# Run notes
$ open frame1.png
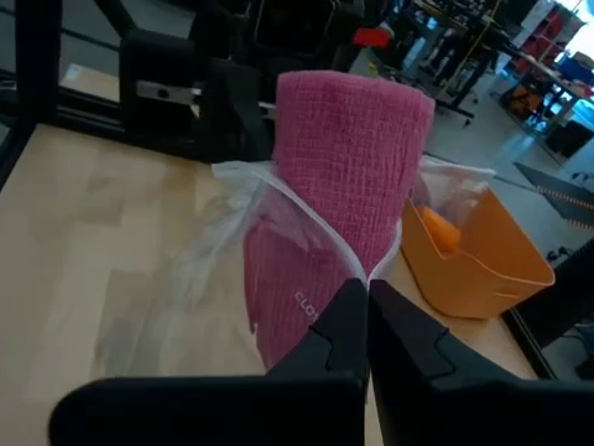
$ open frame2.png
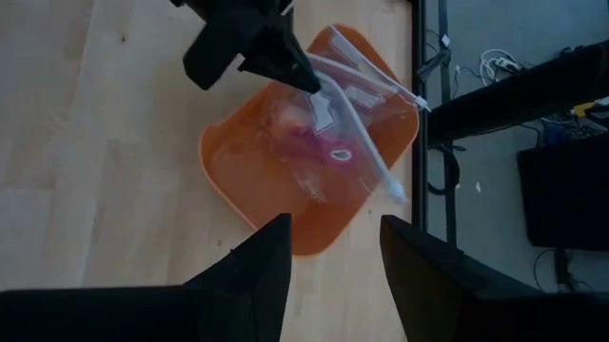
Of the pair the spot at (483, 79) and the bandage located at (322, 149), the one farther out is the spot at (483, 79).
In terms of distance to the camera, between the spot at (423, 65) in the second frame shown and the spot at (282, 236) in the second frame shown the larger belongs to the spot at (423, 65) in the second frame shown.
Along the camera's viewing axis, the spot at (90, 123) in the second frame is 36.7cm out.
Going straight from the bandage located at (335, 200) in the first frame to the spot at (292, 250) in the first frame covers 2.2cm.
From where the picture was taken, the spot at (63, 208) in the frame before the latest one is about 46.9cm away.
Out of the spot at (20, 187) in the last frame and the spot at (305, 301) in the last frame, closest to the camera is the spot at (20, 187) in the last frame.
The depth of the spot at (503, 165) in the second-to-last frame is 401.3cm.
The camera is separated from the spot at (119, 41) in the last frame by 39.3cm.
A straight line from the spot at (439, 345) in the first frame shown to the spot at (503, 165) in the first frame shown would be 452.2cm long.
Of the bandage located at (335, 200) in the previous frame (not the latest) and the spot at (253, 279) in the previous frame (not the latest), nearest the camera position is the bandage located at (335, 200) in the previous frame (not the latest).
